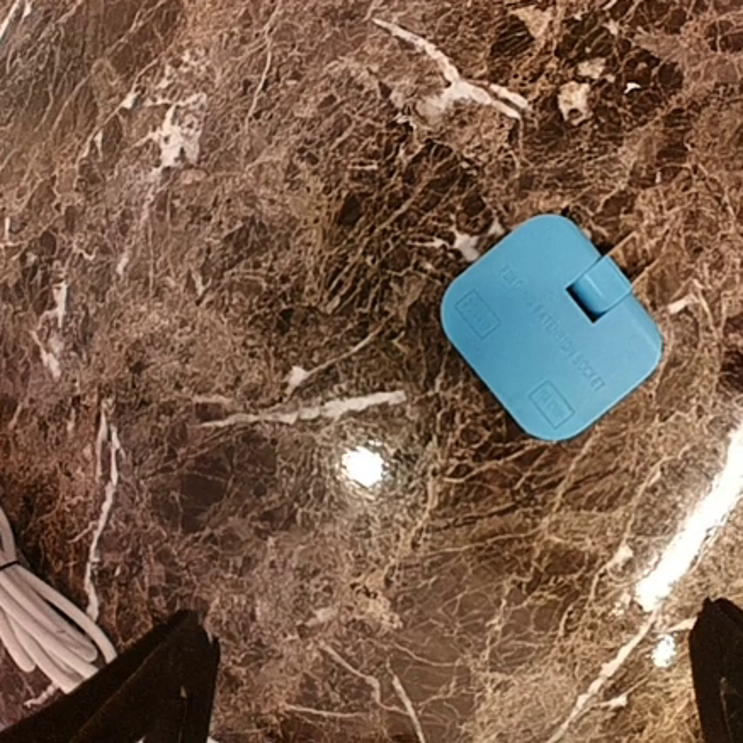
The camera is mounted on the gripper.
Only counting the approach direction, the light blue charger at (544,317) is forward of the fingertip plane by 11 centimeters.
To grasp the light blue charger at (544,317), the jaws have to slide right.
